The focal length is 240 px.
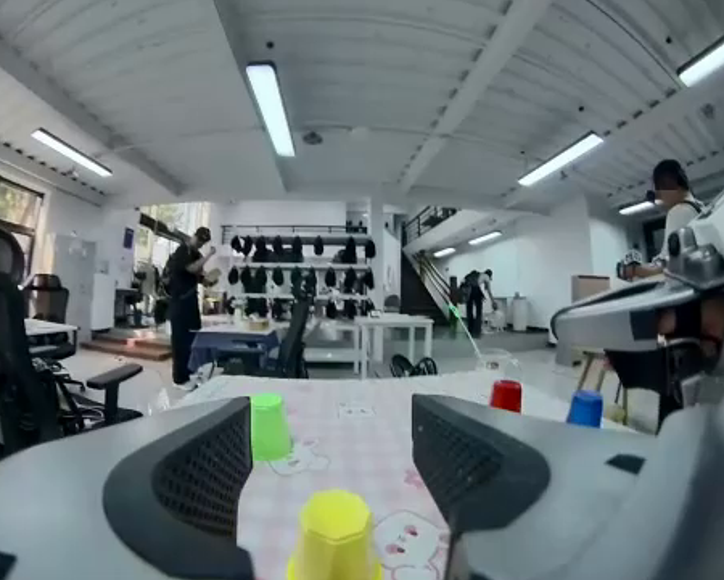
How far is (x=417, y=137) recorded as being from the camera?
262.6 cm

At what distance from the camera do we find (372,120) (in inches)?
90.94

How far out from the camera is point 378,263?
3.627m

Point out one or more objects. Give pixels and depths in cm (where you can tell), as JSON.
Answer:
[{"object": "yellow cup", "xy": [335, 553]}, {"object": "green cup", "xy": [267, 427], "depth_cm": 28.4}]

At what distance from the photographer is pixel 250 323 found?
7.400ft

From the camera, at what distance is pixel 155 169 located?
2.555 m

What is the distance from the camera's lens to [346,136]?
2.583 meters

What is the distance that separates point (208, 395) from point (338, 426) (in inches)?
11.56

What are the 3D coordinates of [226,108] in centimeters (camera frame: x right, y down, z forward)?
(-130.6, -180.5, 184.2)

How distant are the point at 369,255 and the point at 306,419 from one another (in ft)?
9.715

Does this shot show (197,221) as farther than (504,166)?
Yes

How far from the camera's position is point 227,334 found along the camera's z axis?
1914mm

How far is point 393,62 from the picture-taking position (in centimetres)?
155.1

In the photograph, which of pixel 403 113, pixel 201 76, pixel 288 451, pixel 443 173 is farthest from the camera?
pixel 443 173

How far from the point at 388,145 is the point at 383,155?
9.07 inches

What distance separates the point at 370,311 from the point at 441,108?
2.459m

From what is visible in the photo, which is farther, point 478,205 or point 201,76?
point 478,205

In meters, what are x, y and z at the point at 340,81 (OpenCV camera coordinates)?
(-0.150, -1.838, 1.744)
